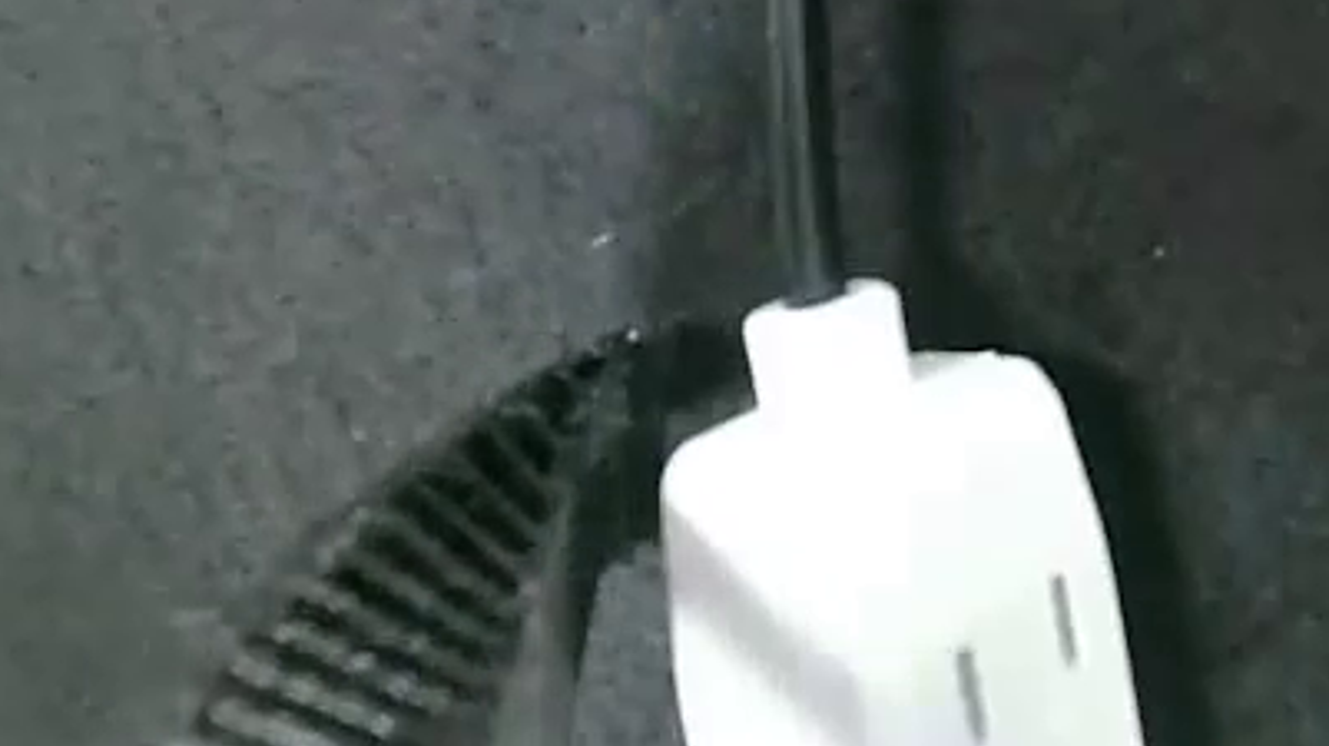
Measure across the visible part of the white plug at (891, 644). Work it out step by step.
Actual size ≈ 3.3 cm
Opposite edges: (679, 683), (1119, 604)
Size in the image = sqrt((1119 - 679)^2 + (683 - 604)^2) = 447 px
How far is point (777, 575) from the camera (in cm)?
10.3
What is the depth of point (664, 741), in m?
0.13
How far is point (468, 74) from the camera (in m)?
0.12
